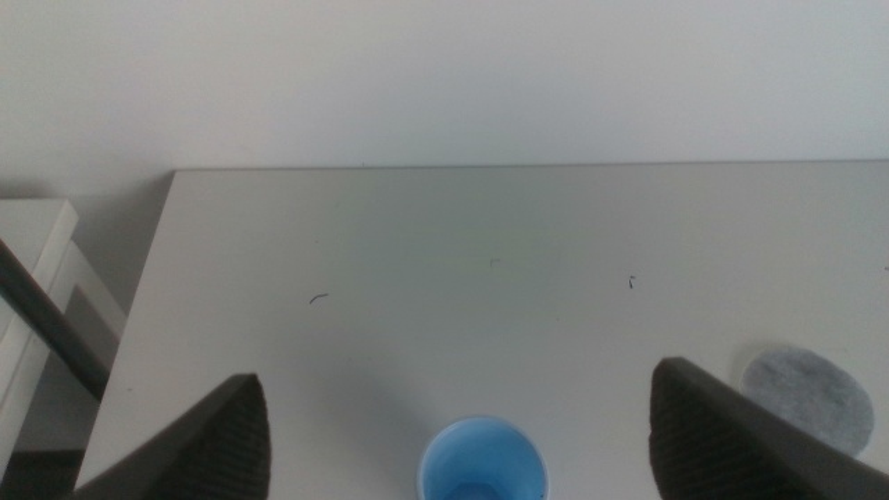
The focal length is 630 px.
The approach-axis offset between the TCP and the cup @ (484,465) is 0.220 metres.
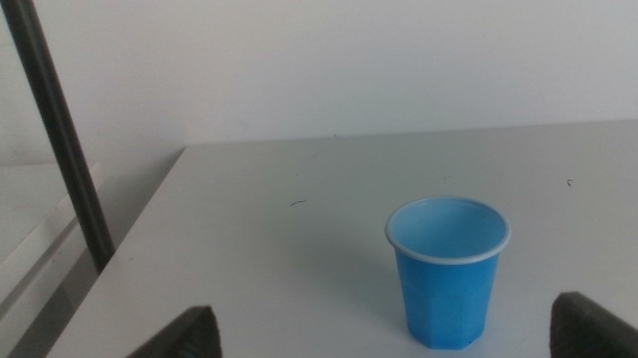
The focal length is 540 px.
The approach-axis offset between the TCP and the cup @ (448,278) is 0.165 metres.
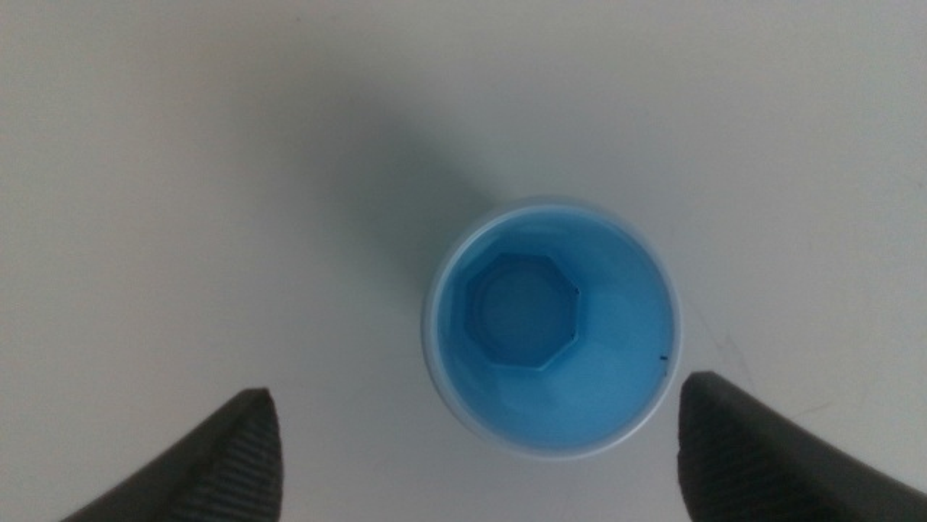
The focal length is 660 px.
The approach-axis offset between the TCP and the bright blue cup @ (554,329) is 0.131 metres.
